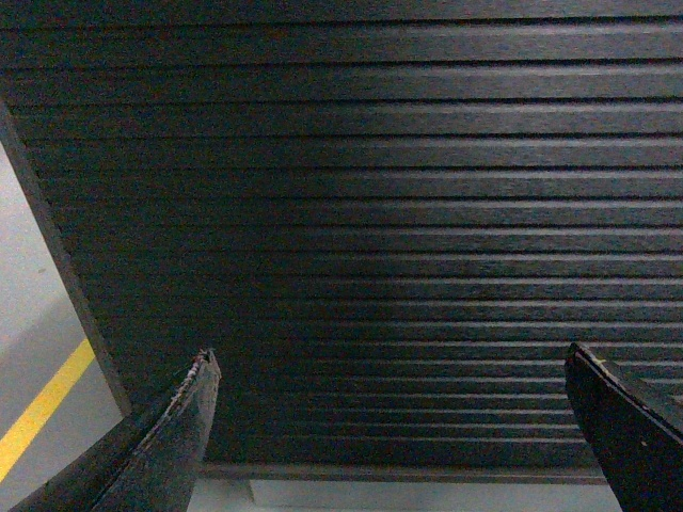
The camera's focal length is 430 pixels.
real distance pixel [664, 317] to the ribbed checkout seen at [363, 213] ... 0.274 m.
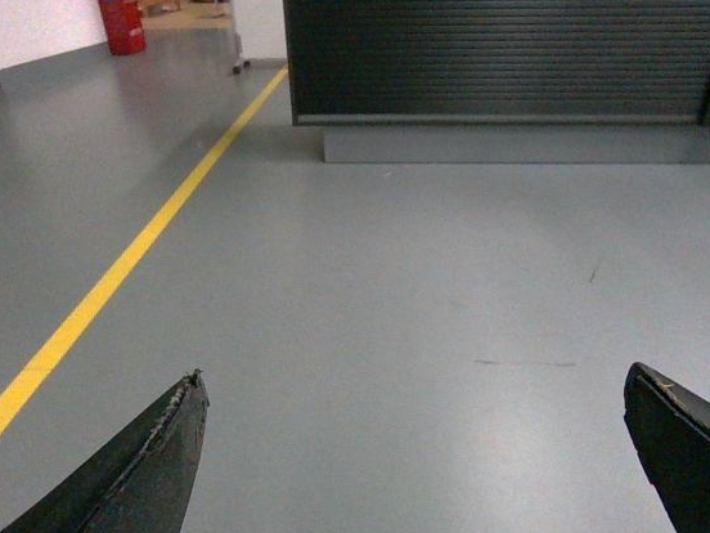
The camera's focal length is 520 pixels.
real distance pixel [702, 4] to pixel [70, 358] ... 1.839 m.
